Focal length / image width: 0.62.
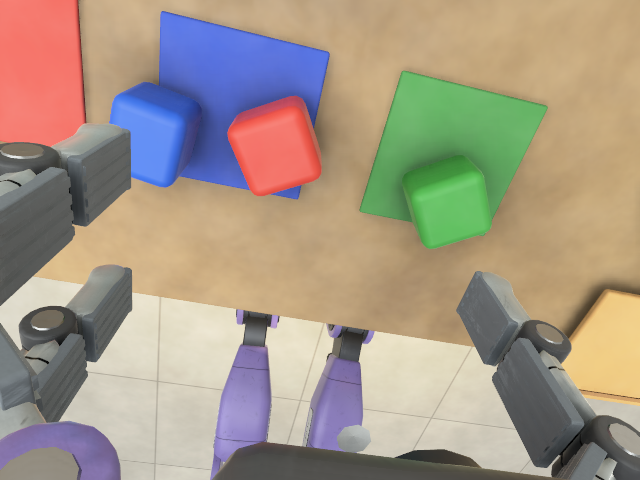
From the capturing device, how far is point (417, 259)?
355mm

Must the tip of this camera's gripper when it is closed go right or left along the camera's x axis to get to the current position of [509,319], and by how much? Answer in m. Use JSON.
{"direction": "right", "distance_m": 0.067}

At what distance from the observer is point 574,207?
0.332 m

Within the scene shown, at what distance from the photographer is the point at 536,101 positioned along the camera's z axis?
28.8 centimetres

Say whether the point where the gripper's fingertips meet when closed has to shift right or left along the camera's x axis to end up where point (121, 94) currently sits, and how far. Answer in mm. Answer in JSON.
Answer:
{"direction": "left", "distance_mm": 111}

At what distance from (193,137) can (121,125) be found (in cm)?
4.9

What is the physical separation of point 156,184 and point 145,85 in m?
0.064

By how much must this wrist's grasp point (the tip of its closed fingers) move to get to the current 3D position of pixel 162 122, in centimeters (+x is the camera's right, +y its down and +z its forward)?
(-8.9, -7.8, 8.6)

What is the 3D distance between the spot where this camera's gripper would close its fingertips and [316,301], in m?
0.229

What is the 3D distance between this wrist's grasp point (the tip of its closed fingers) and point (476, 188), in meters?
0.167

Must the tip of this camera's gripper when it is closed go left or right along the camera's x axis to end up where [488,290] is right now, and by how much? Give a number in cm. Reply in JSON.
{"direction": "right", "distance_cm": 6.6}

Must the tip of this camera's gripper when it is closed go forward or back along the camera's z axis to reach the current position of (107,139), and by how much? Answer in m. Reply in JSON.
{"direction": "back", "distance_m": 0.037}

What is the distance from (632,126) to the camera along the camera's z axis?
0.978 feet

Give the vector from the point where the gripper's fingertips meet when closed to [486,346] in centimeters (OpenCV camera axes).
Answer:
(6.3, 2.9, -1.3)

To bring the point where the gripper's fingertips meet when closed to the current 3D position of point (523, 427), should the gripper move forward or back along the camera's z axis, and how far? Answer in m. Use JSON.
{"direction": "back", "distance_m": 0.038}

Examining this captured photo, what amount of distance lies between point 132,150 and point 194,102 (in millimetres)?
55

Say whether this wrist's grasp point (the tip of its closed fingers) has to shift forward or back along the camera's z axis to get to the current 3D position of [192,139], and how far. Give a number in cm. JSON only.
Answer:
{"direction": "forward", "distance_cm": 12.4}

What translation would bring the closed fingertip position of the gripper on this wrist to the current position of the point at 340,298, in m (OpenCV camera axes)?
(0.024, 0.046, 0.222)

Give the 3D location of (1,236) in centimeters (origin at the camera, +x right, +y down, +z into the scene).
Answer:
(-6.2, -0.1, 7.8)

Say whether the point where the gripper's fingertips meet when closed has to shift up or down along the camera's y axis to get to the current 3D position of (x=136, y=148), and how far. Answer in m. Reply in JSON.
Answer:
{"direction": "up", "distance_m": 0.064}
